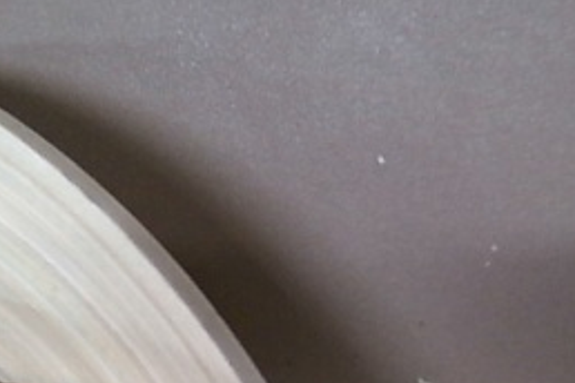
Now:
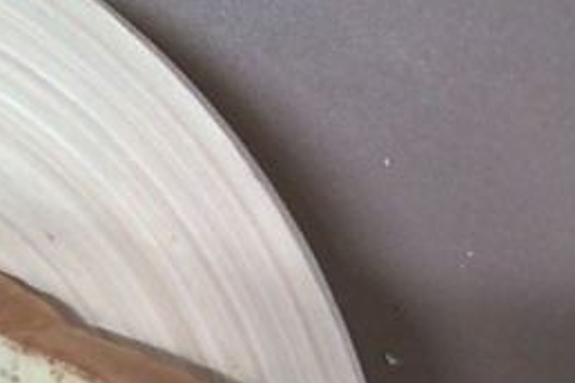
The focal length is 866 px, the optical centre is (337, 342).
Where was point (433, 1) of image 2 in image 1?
out of view
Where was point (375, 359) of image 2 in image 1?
out of view
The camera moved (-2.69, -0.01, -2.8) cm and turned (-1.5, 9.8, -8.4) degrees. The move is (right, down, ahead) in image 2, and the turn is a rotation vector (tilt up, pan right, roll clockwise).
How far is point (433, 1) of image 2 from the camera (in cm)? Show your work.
Match in image 1: out of view, so can't triangulate
Estimated depth ≈ 19.5 cm
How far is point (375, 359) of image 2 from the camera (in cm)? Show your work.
Match in image 1: out of view, so can't triangulate
Estimated depth ≈ 21.2 cm
